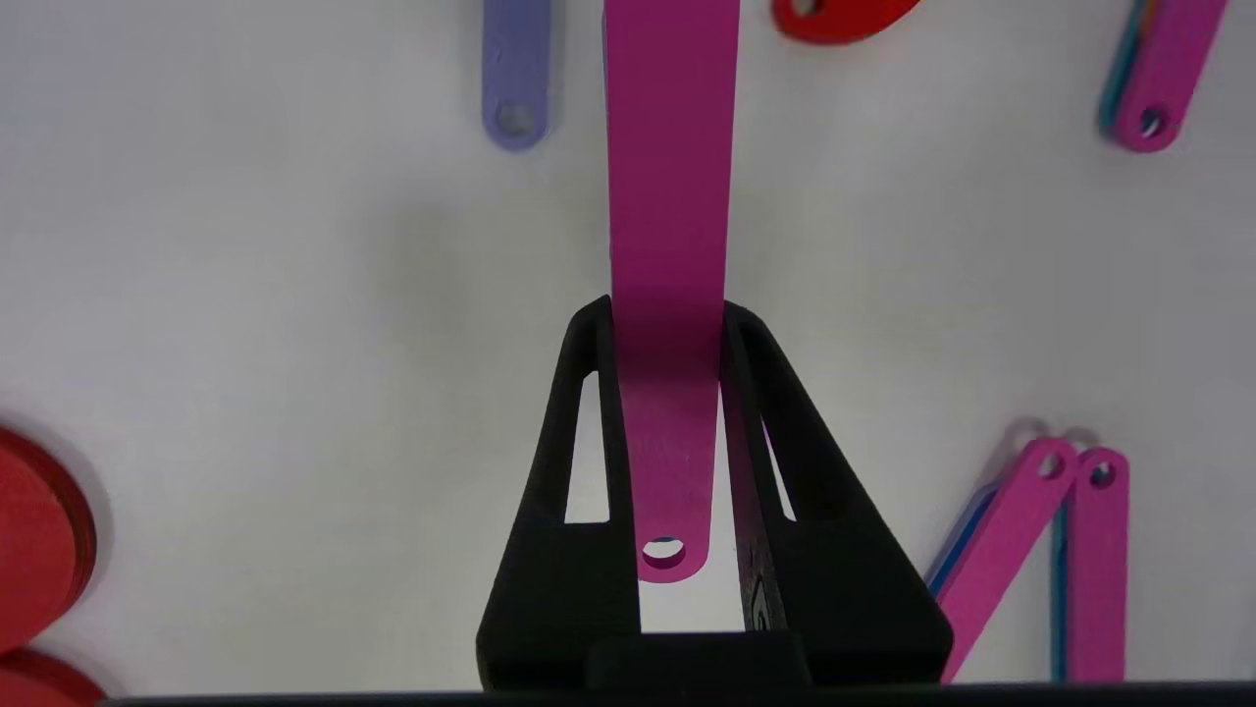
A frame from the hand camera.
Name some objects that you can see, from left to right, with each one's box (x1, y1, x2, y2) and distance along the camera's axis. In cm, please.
1. purple plastic strip: [482, 0, 551, 151]; 17.1 cm
2. blue plastic strip: [926, 482, 998, 596]; 21.6 cm
3. blue plastic strip: [1100, 0, 1149, 130]; 19.8 cm

